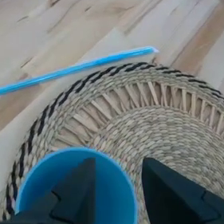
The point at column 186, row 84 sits 14.9 inches from the camera.
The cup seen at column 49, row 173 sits 6.9 inches from the camera.
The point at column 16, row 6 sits 13.1 inches from the camera.
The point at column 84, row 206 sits 2.8 inches from the camera.
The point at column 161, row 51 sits 15.5 inches from the camera.
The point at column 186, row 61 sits 16.0 inches from the camera.
